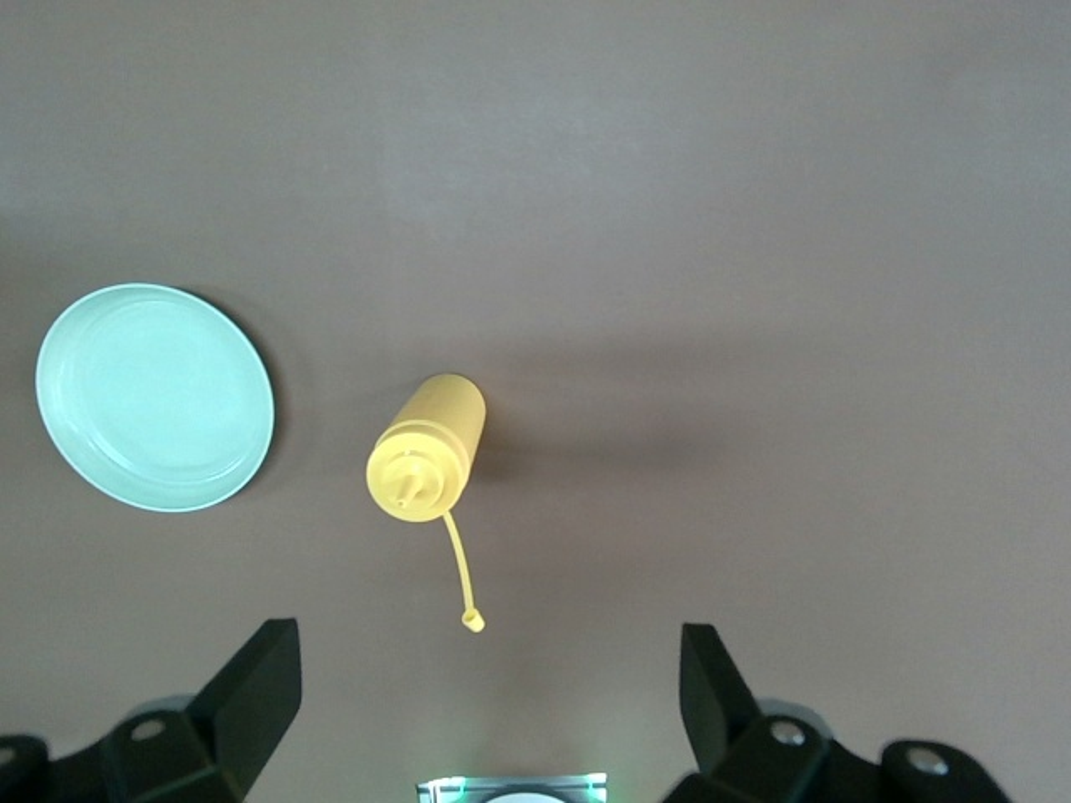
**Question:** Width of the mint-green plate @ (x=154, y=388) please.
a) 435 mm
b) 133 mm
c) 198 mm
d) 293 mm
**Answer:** c

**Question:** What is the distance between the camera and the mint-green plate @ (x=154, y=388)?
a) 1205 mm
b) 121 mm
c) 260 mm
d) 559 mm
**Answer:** d

